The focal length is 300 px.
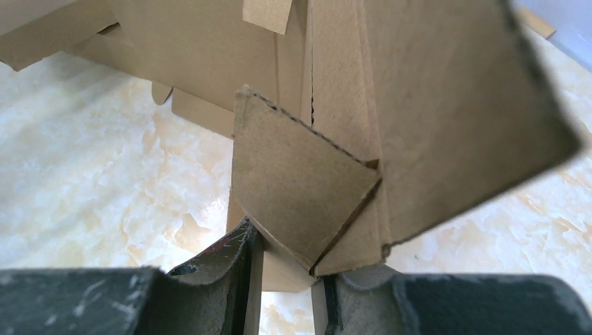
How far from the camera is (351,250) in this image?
68mm

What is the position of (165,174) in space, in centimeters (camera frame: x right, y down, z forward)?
(-12.9, 0.4, 29.7)

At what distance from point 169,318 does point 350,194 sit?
4.2 cm

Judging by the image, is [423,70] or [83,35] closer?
[423,70]

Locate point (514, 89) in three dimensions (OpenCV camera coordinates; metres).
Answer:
(0.026, -0.009, 0.035)

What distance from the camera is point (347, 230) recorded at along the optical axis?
71mm

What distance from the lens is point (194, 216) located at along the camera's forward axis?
0.280 metres

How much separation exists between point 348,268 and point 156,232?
252 millimetres

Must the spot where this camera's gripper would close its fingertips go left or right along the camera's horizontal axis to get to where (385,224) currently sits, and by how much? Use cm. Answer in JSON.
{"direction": "right", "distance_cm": 2.1}

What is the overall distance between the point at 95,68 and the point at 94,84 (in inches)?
0.99

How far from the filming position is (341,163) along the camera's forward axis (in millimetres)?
66

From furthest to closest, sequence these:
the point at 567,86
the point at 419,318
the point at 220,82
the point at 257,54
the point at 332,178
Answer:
1. the point at 567,86
2. the point at 220,82
3. the point at 257,54
4. the point at 332,178
5. the point at 419,318

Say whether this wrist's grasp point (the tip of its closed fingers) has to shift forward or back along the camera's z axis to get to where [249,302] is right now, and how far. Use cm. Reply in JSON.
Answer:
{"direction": "back", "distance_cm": 6.0}

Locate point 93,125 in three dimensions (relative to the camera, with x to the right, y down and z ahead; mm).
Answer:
(-218, -47, 321)

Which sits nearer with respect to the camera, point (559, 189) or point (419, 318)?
point (419, 318)

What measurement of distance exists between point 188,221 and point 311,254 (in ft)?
0.741

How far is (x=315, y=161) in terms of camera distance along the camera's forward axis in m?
0.070

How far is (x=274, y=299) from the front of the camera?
251 mm

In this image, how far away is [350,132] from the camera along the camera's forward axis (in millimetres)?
75

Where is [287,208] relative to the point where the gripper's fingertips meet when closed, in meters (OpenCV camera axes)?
(0.002, -0.010, -0.070)

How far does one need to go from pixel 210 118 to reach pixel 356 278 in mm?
277

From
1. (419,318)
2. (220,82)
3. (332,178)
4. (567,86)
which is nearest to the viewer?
(419,318)

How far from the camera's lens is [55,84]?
0.344 meters

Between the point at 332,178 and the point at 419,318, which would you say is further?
the point at 332,178

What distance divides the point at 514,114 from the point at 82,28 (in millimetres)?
363

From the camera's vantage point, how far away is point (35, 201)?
288mm

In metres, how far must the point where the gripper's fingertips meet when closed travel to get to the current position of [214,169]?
0.169
